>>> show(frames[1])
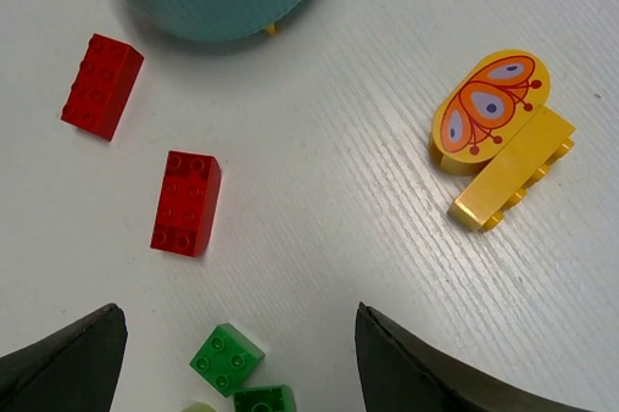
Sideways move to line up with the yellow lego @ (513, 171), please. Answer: 13.1 cm to the right
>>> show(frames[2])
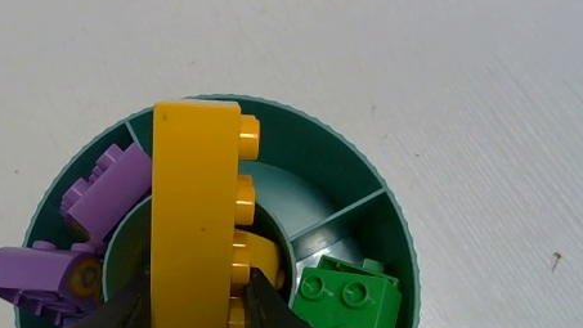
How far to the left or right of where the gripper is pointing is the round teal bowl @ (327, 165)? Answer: 5.0 cm to the right
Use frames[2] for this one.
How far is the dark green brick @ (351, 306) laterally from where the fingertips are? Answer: 4.8 cm to the right
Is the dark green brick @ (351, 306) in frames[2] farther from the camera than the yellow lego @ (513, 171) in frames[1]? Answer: No
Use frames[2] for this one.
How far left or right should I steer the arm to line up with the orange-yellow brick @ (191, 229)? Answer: 0.1 cm to the left
